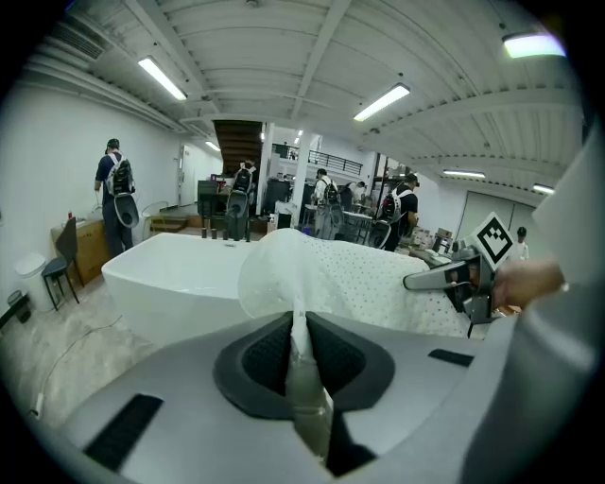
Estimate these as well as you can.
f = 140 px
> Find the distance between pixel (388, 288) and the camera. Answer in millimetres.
205mm
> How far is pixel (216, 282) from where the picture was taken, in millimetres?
640mm
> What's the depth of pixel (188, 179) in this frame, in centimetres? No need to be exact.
392cm
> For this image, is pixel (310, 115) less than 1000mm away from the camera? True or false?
false
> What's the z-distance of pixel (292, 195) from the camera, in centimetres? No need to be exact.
325cm
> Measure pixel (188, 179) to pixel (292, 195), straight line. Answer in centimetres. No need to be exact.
378cm
